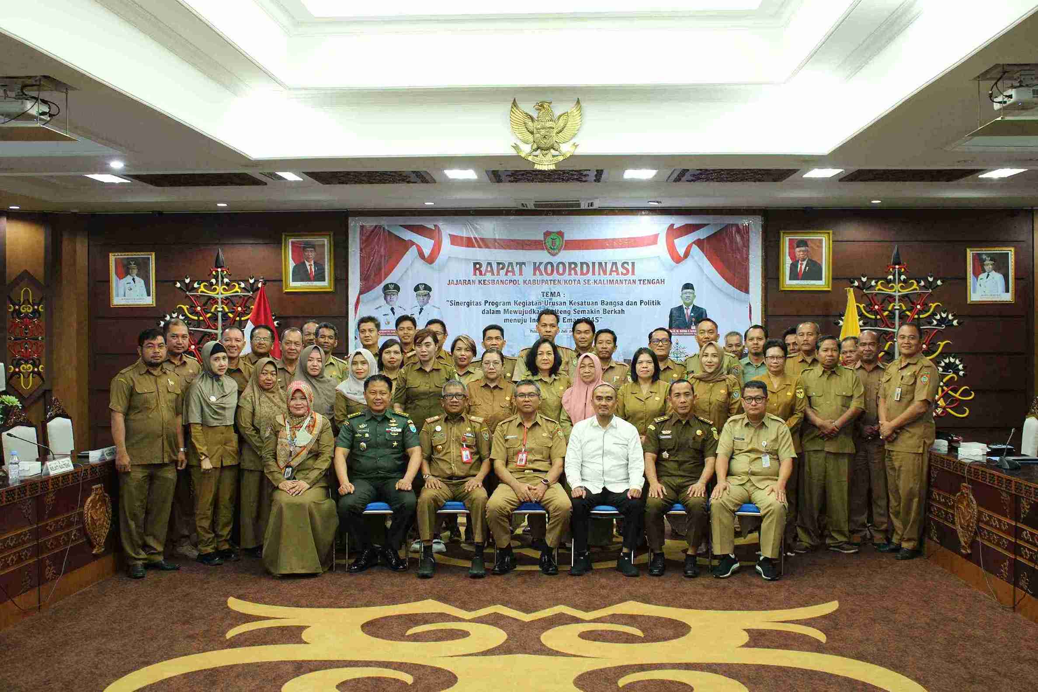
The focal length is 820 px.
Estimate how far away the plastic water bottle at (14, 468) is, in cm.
452.0
